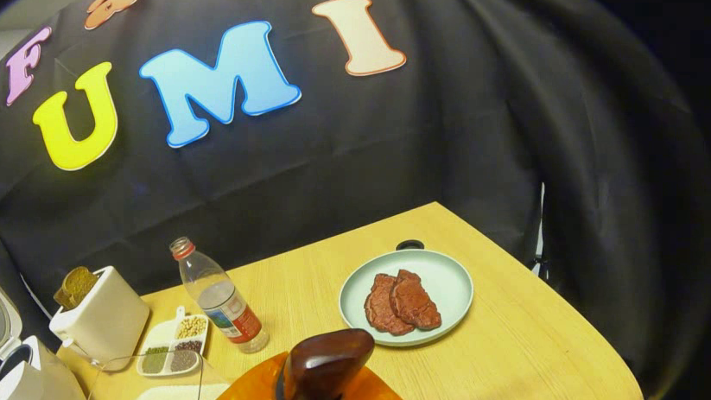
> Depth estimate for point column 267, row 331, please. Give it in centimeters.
It's roughly 39.4 cm from the lens.
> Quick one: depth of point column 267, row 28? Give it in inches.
Somewhere near 22.0 in.
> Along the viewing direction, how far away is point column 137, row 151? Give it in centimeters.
54.7 cm, roughly.
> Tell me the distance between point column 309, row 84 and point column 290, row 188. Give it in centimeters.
I get 30.1 cm.
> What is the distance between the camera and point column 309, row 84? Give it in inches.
The depth is 24.4 in.
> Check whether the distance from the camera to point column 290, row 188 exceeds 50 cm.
Yes.
